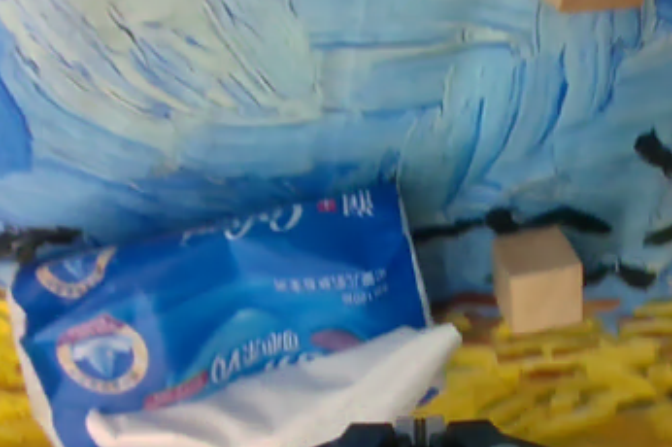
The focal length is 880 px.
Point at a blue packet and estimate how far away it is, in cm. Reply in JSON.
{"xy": [156, 317], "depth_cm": 30.0}
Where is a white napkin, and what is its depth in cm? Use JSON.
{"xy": [218, 436], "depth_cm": 29.8}
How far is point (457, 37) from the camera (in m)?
0.315
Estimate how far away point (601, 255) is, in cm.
38.2
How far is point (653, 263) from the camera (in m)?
0.391
